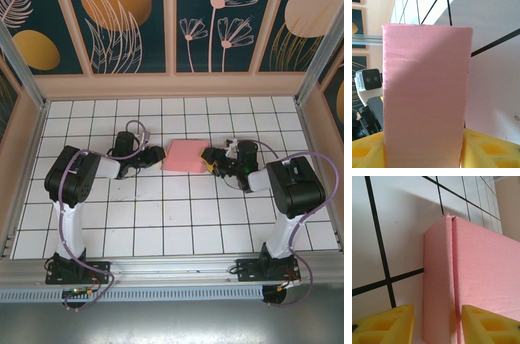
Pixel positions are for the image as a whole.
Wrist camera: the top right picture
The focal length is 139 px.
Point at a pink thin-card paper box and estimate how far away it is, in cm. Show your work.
Pixel: (425, 91)
Opposite edges: (383, 96), (466, 96)
Span in the image = 466 − 383 = 83 px
True span ≈ 4.1 cm
Depth = focal length × true span ÷ span in the image = 139 × 4.1 ÷ 83 = 6.9 cm
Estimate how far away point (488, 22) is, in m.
0.116
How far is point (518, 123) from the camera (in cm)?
9.7
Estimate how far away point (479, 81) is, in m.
0.130
